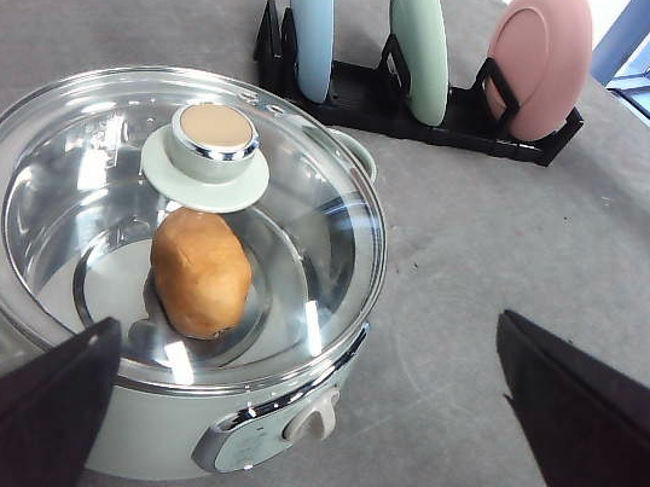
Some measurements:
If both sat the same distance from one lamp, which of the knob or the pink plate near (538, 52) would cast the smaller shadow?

the knob

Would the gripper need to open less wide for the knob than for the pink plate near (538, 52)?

yes

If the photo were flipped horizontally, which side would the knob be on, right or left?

right

